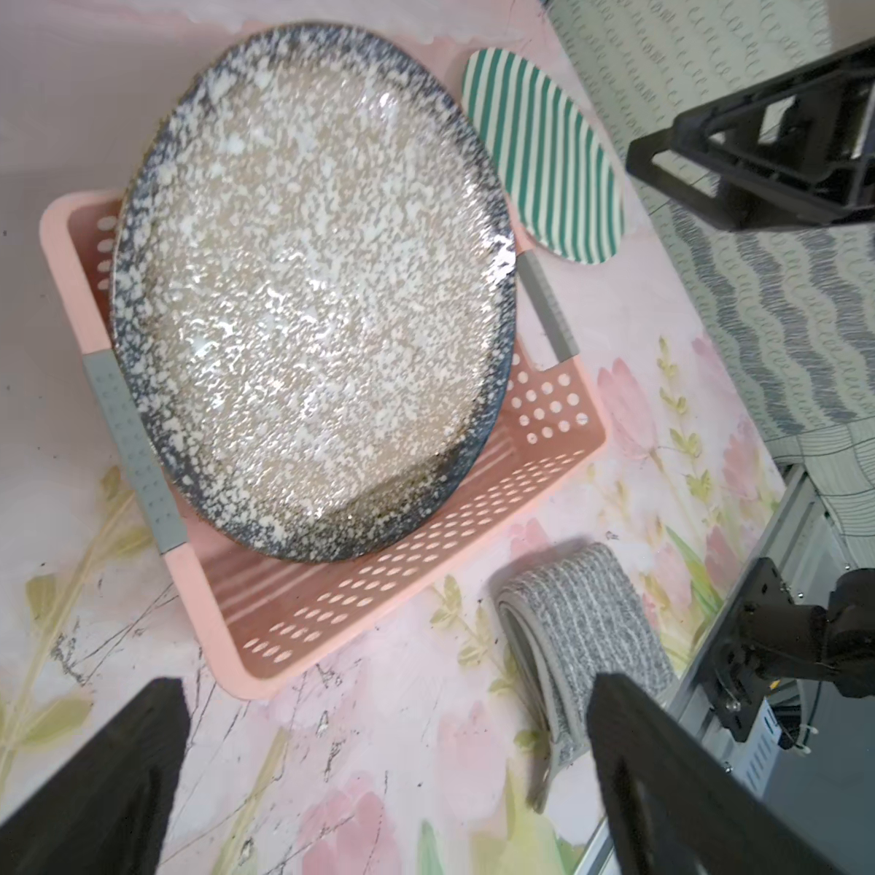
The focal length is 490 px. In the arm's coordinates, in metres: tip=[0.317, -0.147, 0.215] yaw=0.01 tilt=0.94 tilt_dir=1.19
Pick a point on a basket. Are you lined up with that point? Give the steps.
Basket: at (273, 612)
Spot straight below the gripper: (249, 669)
Error right in the picture ≈ 0.029 m
Error up in the picture ≈ 0.023 m
Picture right, in the arm's axes = (cos(yaw), sin(yaw)) = (cos(0.01), sin(0.01)) = (1.000, 0.010)
Picture up, in the arm's axes = (-sin(yaw), cos(yaw)) = (-0.010, 1.000)
Move = error right × picture right + error up × picture up = 0.029 × (1.000, 0.010) + 0.023 × (-0.010, 1.000) = (0.029, 0.023) m
Target = tip + move = (0.317, -0.147) + (0.029, 0.023) = (0.346, -0.124) m
Length of the move = √(0.029² + 0.023²) = 0.037 m
Lined up (within 0.02 m)? 0.037 ≥ 0.02, so no
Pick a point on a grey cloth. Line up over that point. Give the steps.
Grey cloth: at (569, 609)
Spot straight below the gripper: (249, 669)
Error right in the picture ≈ 0.239 m
Error up in the picture ≈ 0.028 m
Picture right, in the arm's axes = (cos(yaw), sin(yaw)) = (cos(0.01), sin(0.01)) = (1.000, 0.010)
Picture up, in the arm's axes = (-sin(yaw), cos(yaw)) = (-0.010, 1.000)
Move = error right × picture right + error up × picture up = 0.239 × (1.000, 0.010) + 0.028 × (-0.010, 1.000) = (0.239, 0.030) m
Target = tip + move = (0.317, -0.147) + (0.239, 0.030) = (0.556, -0.117) m
Length of the move = √(0.239² + 0.030²) = 0.241 m
Lined up before the move (within 0.02 m)? 0.241 ≥ 0.02, so no
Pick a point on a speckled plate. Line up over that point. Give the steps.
Speckled plate: at (312, 281)
Spot straight below the gripper: (249, 669)
Error right in the picture ≈ 0.018 m
Error up in the picture ≈ 0.182 m
Picture right, in the arm's axes = (cos(yaw), sin(yaw)) = (cos(0.01), sin(0.01)) = (1.000, 0.010)
Picture up, in the arm's axes = (-sin(yaw), cos(yaw)) = (-0.010, 1.000)
Move = error right × picture right + error up × picture up = 0.018 × (1.000, 0.010) + 0.182 × (-0.010, 1.000) = (0.016, 0.182) m
Target = tip + move = (0.317, -0.147) + (0.016, 0.182) = (0.333, 0.035) m
Length of the move = √(0.016² + 0.182²) = 0.183 m
Lined up before the move (within 0.02 m)? 0.183 ≥ 0.02, so no
